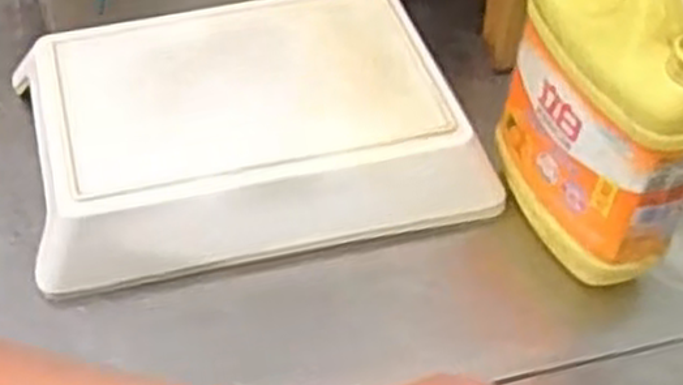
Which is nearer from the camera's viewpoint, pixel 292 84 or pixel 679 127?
pixel 679 127

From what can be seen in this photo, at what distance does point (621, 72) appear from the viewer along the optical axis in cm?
57.5

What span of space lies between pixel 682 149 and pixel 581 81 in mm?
70

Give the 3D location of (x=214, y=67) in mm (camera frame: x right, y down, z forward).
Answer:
(-98, -96, 737)

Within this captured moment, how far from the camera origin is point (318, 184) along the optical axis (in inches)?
26.27

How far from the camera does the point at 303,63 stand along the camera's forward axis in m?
0.735

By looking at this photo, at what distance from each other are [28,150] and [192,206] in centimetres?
16.2

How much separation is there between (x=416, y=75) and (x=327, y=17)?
0.089 metres

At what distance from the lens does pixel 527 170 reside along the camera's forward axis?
67.9 cm

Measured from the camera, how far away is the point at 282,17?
0.759m

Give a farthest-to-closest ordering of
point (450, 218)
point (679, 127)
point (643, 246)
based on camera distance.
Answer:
point (450, 218)
point (643, 246)
point (679, 127)

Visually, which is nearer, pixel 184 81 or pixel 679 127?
pixel 679 127

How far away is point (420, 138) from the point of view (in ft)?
2.244

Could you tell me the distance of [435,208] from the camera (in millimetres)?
705

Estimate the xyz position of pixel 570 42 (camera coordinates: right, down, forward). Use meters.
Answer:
(0.137, -0.091, 0.599)

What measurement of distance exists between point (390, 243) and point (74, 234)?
0.732 feet

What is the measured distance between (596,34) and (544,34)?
0.132ft

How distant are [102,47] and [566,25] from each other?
0.343 meters

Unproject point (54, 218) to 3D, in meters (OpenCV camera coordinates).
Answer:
(-0.187, 0.017, 0.619)

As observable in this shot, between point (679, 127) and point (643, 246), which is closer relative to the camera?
point (679, 127)

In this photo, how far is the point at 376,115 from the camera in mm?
706

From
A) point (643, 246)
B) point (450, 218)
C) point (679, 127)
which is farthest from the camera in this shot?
point (450, 218)

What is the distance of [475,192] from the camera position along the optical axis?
706 millimetres
